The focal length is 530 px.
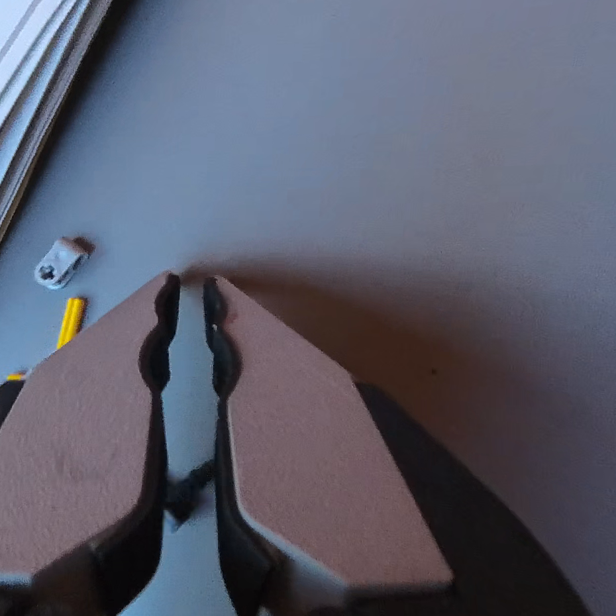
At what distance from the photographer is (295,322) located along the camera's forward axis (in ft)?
0.506

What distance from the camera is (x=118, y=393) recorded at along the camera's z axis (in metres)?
0.087

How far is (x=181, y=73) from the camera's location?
0.157m

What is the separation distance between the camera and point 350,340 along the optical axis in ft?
0.510

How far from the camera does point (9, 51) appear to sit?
0.129 m
